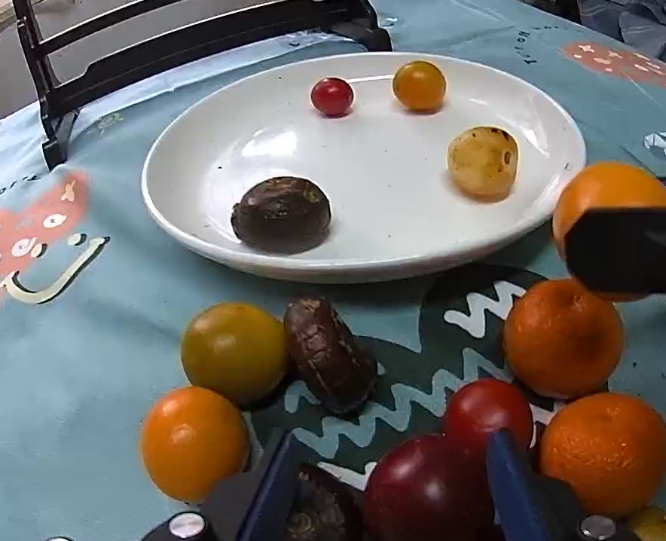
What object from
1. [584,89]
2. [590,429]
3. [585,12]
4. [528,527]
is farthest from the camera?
[585,12]

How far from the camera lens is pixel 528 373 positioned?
147 millimetres

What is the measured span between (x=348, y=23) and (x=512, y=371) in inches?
18.19

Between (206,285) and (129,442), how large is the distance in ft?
0.279

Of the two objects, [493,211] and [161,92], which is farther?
[161,92]

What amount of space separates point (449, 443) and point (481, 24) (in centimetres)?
51.5

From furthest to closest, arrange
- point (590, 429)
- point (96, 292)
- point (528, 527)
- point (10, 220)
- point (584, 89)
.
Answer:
point (584, 89)
point (10, 220)
point (96, 292)
point (590, 429)
point (528, 527)

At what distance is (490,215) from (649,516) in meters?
0.161

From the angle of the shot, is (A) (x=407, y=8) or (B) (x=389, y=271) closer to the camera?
(B) (x=389, y=271)

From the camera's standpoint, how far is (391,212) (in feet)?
0.776

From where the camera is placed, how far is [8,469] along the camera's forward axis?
15.7 centimetres

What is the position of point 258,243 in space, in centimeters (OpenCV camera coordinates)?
(-3.5, -1.3, 21.4)

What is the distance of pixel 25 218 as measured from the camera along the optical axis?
29.6cm

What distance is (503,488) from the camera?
91mm

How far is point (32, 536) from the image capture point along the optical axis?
0.135 metres

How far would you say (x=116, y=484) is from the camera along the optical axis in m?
0.152

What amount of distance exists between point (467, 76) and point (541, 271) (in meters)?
0.188

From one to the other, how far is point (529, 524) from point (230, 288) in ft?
0.570

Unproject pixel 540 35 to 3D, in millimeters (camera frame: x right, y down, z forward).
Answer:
(223, -274, 438)

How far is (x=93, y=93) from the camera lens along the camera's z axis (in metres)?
0.412

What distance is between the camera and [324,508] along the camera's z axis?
124 millimetres

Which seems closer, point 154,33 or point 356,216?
point 356,216

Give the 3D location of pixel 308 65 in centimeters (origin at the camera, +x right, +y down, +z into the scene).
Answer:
(-2.3, -16.6, 35.0)
